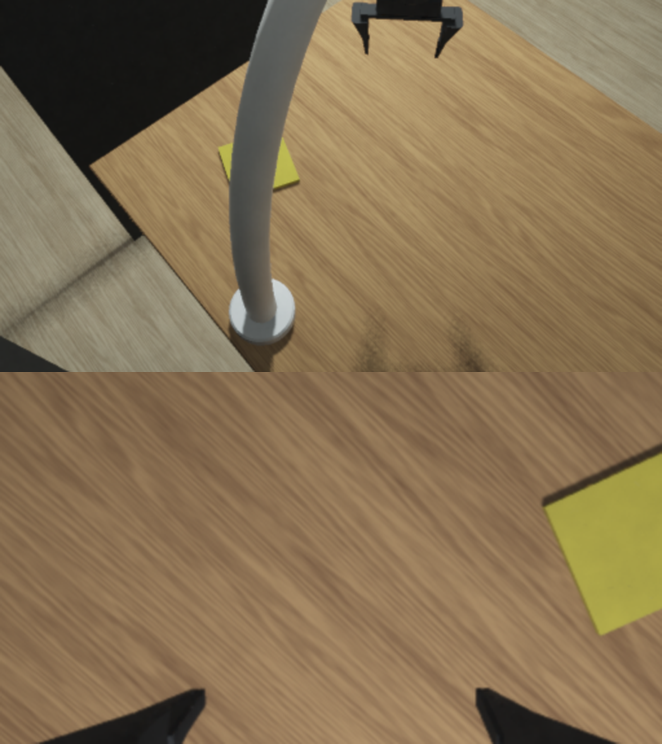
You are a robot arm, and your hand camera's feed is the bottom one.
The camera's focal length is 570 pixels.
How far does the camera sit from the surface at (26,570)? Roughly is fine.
0.43 m
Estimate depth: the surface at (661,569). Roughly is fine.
0.40 m
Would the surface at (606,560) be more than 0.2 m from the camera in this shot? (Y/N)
Y
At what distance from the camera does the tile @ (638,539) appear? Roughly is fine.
0.40 m
